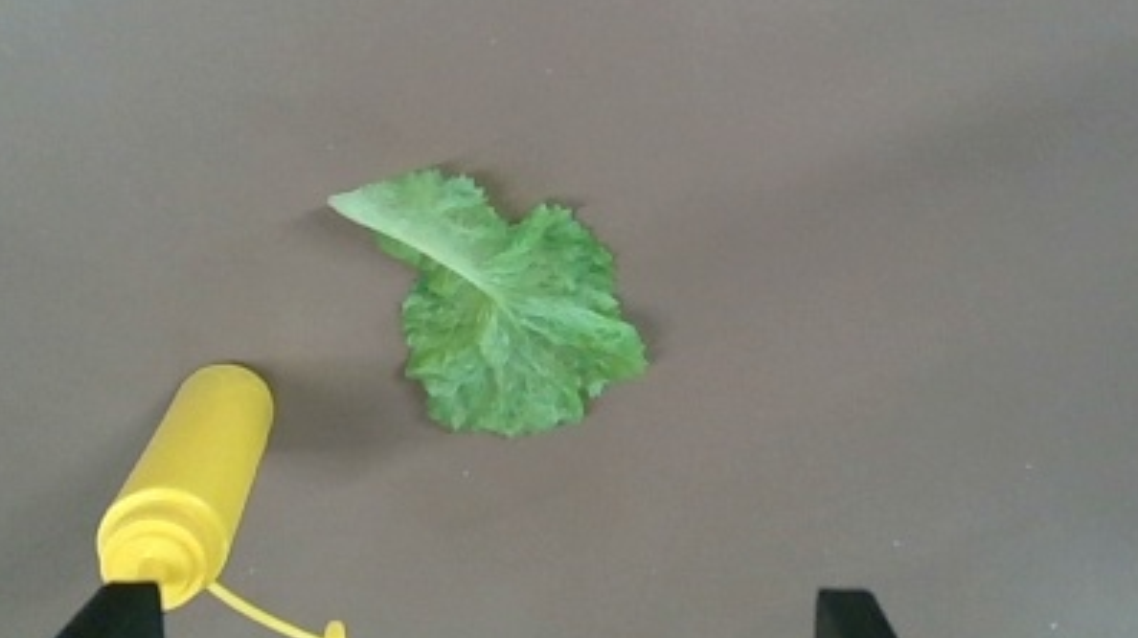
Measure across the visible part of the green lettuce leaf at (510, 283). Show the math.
True size ≈ 10.5 cm
Opposite edges: (404, 331), (598, 244)
Size in the image = √((598 - 404)² + (331 - 244)²) = 213 px
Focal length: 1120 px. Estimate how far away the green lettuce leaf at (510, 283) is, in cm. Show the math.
Distance from the camera = focal length × true size / size in the image = 1120 × 10.5 / 213 = 55.2 cm
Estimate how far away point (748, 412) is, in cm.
58.6
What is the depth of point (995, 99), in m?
0.561
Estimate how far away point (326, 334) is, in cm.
54.6
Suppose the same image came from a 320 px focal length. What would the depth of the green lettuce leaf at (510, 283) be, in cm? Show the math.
Distance from the camera = focal length × true size / size in the image = 320 × 10.5 / 213 = 15.8 cm
